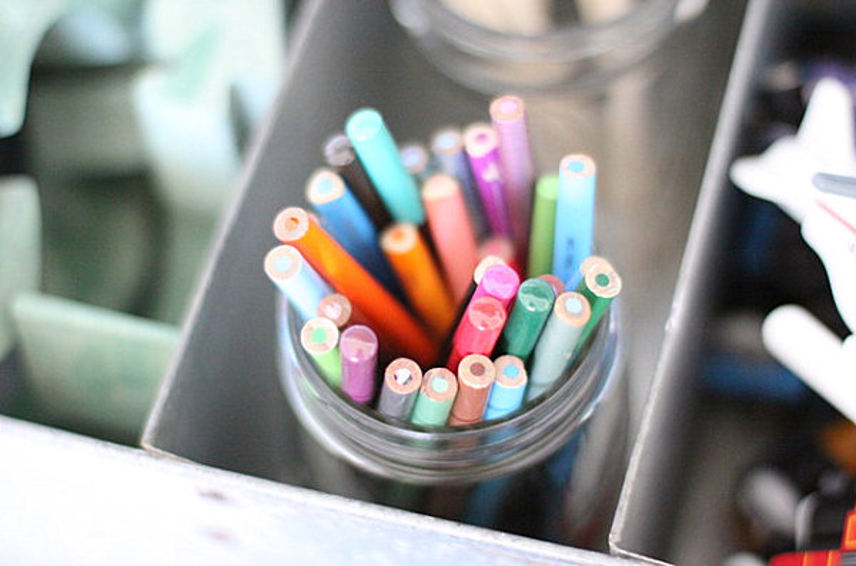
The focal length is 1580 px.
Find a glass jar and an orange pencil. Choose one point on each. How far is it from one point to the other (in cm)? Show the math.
Glass jar: at (481, 451), depth ≈ 31.6 cm
Orange pencil: at (355, 284), depth ≈ 31.5 cm
Offset in the image plane ≈ 4.2 cm
Depth offset = 31.6 - 31.5 = 0.1 cm
Total distance = √(offset in the image plane² + depth offset²) = √(4.2² + 0.1²) = 4.2 cm
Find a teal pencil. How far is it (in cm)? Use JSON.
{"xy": [384, 166], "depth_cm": 31.7}
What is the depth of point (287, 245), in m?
0.30
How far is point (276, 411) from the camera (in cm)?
37.5
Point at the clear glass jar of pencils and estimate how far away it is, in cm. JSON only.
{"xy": [452, 331], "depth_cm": 31.5}
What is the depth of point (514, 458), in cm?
32.3
